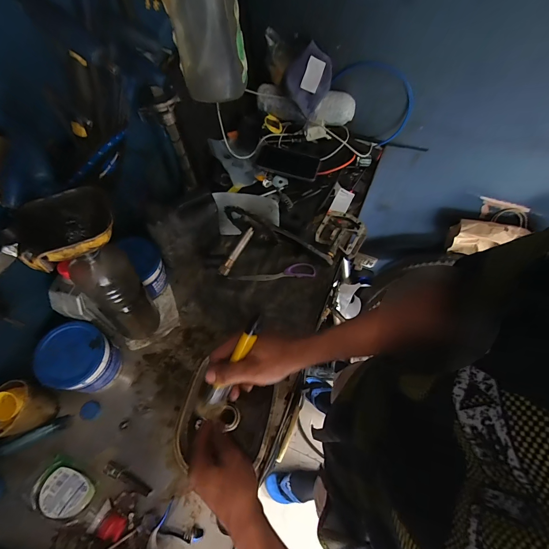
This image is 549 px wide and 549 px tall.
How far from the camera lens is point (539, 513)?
183mm

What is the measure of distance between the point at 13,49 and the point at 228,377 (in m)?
0.427

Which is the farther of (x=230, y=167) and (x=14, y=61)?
(x=230, y=167)

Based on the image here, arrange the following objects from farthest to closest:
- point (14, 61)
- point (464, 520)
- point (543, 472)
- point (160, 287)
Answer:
point (160, 287)
point (14, 61)
point (464, 520)
point (543, 472)

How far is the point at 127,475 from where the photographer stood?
490mm

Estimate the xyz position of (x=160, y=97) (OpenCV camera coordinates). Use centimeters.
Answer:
(-19.4, -30.0, 51.3)

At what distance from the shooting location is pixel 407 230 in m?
1.085

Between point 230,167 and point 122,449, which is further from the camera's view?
point 230,167

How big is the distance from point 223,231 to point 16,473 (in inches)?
22.24

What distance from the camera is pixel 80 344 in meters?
0.494

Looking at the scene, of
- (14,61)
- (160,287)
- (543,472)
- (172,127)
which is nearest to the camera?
(543,472)

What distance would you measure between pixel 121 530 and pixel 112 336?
30.2 centimetres

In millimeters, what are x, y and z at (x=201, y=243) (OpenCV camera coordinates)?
(-149, -63, 620)

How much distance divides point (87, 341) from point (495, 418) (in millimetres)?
541

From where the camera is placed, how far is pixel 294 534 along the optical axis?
107.5 cm

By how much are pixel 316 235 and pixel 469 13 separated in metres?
0.496

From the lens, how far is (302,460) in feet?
4.015

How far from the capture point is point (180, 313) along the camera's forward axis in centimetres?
62.1

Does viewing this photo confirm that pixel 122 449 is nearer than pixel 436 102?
Yes

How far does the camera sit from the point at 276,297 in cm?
64.3

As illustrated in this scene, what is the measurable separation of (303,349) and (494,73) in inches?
29.40

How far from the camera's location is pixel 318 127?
747mm

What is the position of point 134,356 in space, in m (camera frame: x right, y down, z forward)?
(-0.268, 0.158, 0.580)
